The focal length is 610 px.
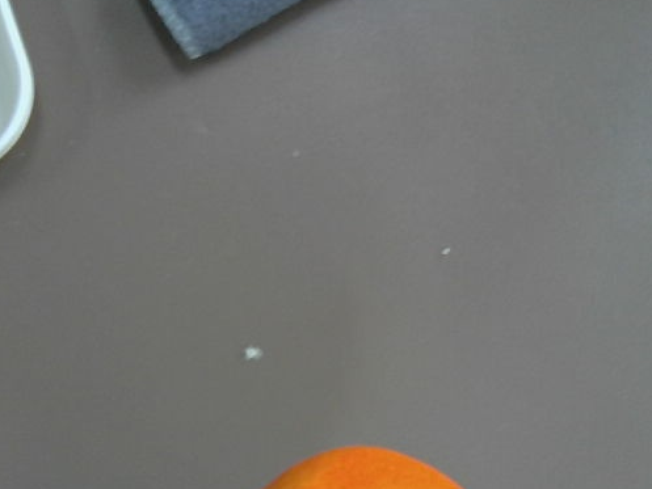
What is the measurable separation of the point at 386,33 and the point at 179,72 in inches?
3.24

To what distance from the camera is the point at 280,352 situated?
23.2 centimetres

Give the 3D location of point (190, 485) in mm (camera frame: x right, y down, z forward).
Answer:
(-51, 91, 229)

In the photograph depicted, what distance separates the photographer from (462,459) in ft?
0.759

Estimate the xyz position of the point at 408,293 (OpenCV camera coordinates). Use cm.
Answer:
(3.2, 1.9, 23.4)

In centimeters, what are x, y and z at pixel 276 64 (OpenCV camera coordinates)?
(-1.9, -7.0, 23.6)

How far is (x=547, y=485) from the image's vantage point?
0.232 meters

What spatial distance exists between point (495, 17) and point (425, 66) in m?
0.034

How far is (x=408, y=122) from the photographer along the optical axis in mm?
236

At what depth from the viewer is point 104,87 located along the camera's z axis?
0.766ft

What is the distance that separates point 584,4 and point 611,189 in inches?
2.90

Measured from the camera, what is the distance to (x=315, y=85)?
0.774 ft

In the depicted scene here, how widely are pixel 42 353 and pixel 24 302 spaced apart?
2.1cm

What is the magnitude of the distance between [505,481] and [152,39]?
0.217 metres

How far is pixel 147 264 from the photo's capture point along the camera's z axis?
0.232m

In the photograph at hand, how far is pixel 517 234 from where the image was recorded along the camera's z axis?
0.236 m

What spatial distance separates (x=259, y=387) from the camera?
23.1cm

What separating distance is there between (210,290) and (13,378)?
0.271ft
